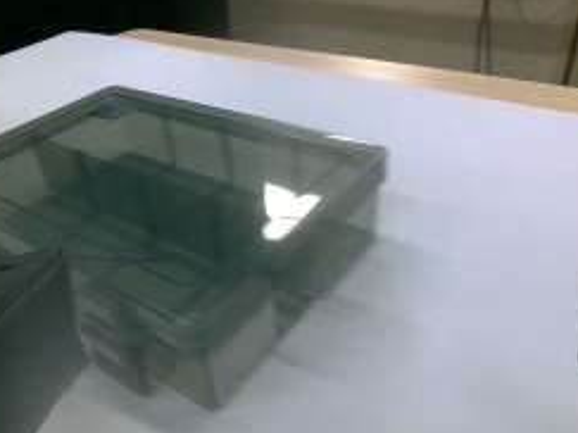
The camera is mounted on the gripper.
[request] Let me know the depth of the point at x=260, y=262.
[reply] 18.7 centimeters.
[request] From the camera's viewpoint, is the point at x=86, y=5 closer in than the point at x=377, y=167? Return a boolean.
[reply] False
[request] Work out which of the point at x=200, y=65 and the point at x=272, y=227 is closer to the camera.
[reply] The point at x=272, y=227.
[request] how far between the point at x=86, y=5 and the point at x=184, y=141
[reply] 89.1 centimeters.
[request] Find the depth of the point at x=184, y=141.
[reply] 31.5 centimeters.
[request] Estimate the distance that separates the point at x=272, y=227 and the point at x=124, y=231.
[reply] 10.5 centimeters.
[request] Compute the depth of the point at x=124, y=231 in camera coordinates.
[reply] 27.2 centimeters.
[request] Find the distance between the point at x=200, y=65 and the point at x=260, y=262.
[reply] 35.3 centimeters.
